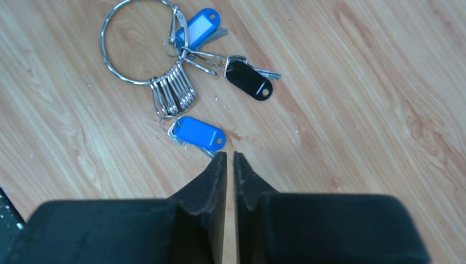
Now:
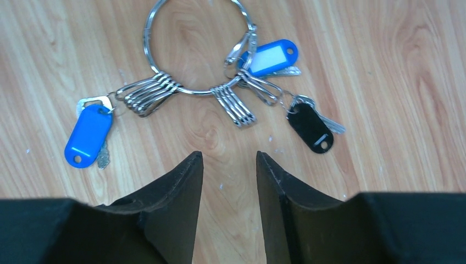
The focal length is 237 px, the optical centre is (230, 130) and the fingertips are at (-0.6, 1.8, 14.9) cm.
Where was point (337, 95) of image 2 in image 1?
[264, 47]
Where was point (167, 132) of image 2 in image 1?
[131, 115]
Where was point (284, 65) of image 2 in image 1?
[211, 29]
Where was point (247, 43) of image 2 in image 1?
[177, 20]
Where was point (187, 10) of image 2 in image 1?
[121, 15]
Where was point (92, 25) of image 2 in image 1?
[50, 44]
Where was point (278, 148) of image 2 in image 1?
[226, 105]
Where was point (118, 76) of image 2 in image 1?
[83, 82]
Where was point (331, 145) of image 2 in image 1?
[272, 90]
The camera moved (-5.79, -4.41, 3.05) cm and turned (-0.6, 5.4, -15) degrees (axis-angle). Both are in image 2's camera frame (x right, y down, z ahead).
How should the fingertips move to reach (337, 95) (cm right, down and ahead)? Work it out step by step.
Same point in image 1: (264, 47)
Lens distortion: small
With the camera's turn undone = (264, 47) rotated by (0.6, -5.4, 15) degrees = (262, 54)
Parallax in x = 262 - 337 = -75 px
Pixels from centre = 262 - 230 = 32 px
Depth = (focal length * move right - pixels from centre * move ahead) / parallax = (237 * (-5.79) - 32 * 3.05) / (-75) = (-1372.23 - 97.6) / (-75) = -1469.83 / (-75) = 19.6 cm
Right of the camera = (x - centre x) * depth / focal length = (337 - 230) * 19.6 / 237 = 8.8 cm
Down from the camera = (y - centre y) * depth / focal length = (95 - 130) * 19.6 / 237 = -2.9 cm
From the fingertips = (right, down, depth) - fingertips = (8.8, -2.9, 19.6) - (-0.6, 1.8, 14.9) = (9.4, -4.7, 4.7) cm
Would closing now pinch that exact spot? no
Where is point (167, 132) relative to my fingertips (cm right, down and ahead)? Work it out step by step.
Same point in image 1: (131, 115)
Lens distortion: small
With the camera's turn undone = (131, 115) rotated by (0.6, -5.4, 15) degrees = (112, 83)
Parallax in x = 112 - 167 = -55 px
Pixels from centre = 112 - 230 = -118 px
Depth = (focal length * move right - pixels from centre * move ahead) / parallax = (237 * (-5.79) - (-118) * 3.05) / (-55) = (-1372.23 - (-359.9)) / (-55) = -1012.33 / (-55) = 18.4 cm
Right of the camera = (x - centre x) * depth / focal length = (167 - 230) * 18.4 / 237 = -4.9 cm
Down from the camera = (y - centre y) * depth / focal length = (132 - 130) * 18.4 / 237 = 0.2 cm
From the fingertips = (right, down, depth) - fingertips = (-4.9, 0.2, 18.4) - (-0.6, 1.8, 14.9) = (-4.3, -1.6, 3.5) cm
Would closing now pinch that exact spot? no
